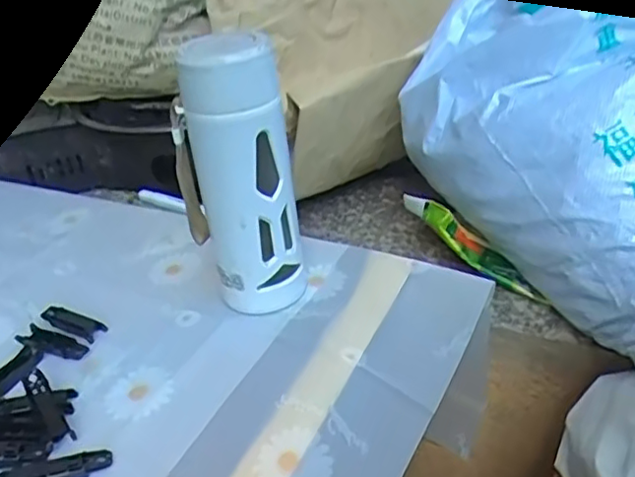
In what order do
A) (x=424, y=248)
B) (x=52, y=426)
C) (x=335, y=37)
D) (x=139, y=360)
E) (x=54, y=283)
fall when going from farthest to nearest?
(x=335, y=37)
(x=424, y=248)
(x=54, y=283)
(x=139, y=360)
(x=52, y=426)

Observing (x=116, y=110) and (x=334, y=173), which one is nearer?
(x=334, y=173)

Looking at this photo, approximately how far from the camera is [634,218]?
51.6cm

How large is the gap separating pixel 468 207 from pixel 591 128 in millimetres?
155

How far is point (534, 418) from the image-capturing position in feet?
2.125

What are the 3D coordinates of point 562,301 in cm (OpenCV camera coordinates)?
(22.7, 5.8, 58.3)

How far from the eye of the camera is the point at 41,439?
0.415 meters

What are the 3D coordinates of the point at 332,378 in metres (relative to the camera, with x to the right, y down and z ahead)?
(0.010, 0.097, 0.436)

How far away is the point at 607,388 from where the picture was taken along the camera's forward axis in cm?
51.4

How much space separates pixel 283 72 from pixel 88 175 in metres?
0.336

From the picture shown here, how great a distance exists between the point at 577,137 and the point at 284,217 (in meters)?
0.263

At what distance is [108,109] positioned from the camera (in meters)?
0.886

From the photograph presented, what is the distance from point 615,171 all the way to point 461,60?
19.6cm

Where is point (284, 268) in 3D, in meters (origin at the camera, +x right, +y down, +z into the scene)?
(-0.027, 0.024, 0.497)

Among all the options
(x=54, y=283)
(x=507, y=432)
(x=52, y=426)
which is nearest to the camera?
(x=52, y=426)

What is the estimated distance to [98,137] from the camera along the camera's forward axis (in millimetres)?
887

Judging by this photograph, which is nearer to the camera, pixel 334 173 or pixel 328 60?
pixel 334 173

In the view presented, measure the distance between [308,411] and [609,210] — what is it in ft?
1.003

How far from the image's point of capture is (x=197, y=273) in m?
0.561

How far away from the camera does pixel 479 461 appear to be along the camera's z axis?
716mm

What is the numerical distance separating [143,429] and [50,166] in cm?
60.2

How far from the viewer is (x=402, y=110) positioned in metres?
0.720

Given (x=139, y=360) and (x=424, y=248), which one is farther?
(x=424, y=248)
